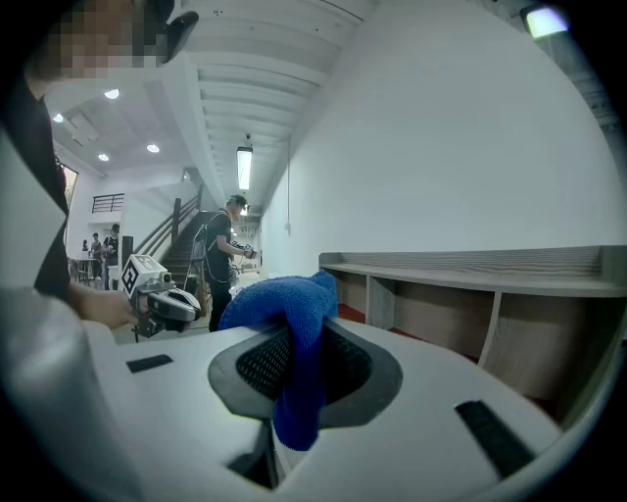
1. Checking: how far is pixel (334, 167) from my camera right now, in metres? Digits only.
0.832
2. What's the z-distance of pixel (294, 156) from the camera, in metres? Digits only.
1.580
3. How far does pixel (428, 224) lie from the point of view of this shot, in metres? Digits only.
0.367
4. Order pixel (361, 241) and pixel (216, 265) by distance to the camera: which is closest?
pixel (361, 241)
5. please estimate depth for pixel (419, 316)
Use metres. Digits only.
0.374
